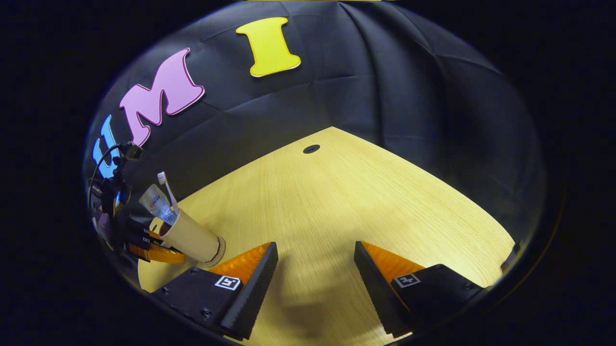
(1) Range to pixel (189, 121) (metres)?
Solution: 0.351
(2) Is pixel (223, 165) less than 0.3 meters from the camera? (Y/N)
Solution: N
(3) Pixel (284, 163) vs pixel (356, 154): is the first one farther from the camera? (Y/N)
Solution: Y
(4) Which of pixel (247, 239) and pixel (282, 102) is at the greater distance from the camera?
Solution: pixel (282, 102)
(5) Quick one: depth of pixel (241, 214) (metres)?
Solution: 0.291
